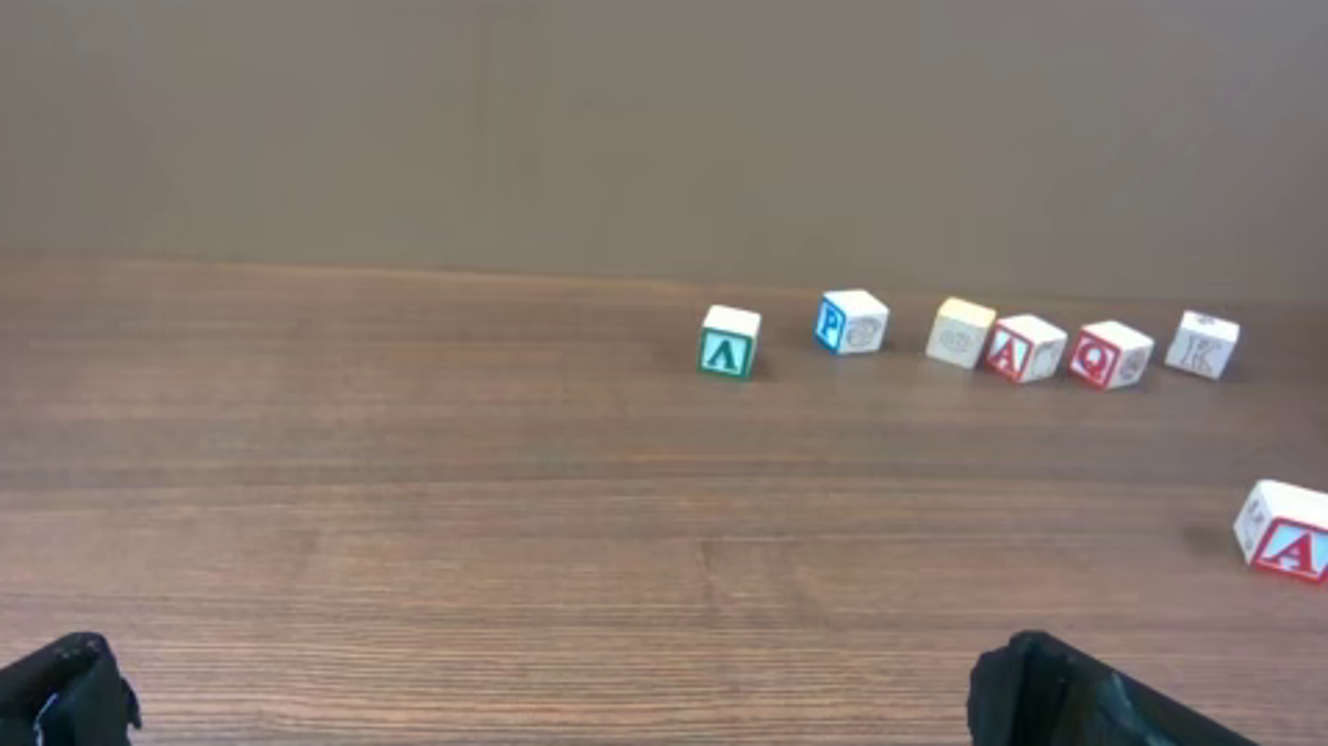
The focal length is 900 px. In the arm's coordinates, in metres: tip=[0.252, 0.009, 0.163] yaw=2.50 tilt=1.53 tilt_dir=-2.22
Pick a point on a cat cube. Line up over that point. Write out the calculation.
Cat cube: at (1293, 531)
Going straight down, the gripper lands: below the picture
Offset right in the picture ~ 0.325 m
Offset up in the picture ~ 0.234 m
Picture right, in the arm's axes = (cos(yaw), sin(yaw)) = (cos(2.50), sin(2.50)) = (-0.801, 0.598)
Picture up, in the arm's axes = (-sin(yaw), cos(yaw)) = (-0.598, -0.801)
Move = offset right * picture right + offset up * picture up = 0.325 * (-0.801, 0.598) + 0.234 * (-0.598, -0.801) = (-0.400, 0.007) m
Target = tip + move = (0.252, 0.009) + (-0.400, 0.007) = (-0.148, 0.016) m
Distance to move = sqrt((-0.400)**2 + 0.007**2) = 0.400 m
Lined up to begin with (within 0.02 m)? 0.400 >= 0.02, so no
